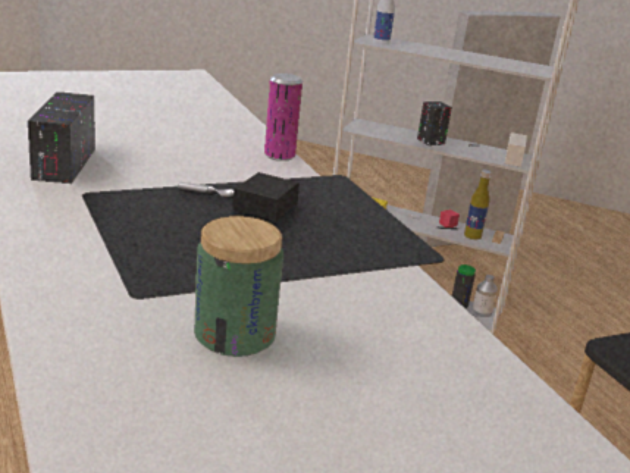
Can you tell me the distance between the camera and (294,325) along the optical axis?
901 millimetres

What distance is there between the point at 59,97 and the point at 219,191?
0.981 feet

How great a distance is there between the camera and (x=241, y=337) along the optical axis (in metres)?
0.817

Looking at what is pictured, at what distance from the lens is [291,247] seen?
1072 millimetres

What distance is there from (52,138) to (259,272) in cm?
51.6

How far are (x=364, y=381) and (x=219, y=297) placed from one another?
0.168m

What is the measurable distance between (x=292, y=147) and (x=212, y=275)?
1.965 ft

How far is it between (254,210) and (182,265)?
181mm

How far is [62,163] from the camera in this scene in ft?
3.855

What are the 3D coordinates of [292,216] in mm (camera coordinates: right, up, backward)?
(-31, 28, -1162)

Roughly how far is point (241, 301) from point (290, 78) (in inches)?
24.09

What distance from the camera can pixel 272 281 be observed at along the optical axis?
31.85 inches

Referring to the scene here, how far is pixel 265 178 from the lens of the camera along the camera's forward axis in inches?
46.73

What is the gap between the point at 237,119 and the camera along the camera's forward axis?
1.542 meters

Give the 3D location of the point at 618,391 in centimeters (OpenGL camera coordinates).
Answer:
(94.1, -48.0, -256.2)

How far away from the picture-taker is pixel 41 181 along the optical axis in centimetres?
118.7

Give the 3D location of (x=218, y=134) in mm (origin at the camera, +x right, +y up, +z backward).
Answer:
(-171, 180, -1455)

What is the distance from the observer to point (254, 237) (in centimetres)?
80.8
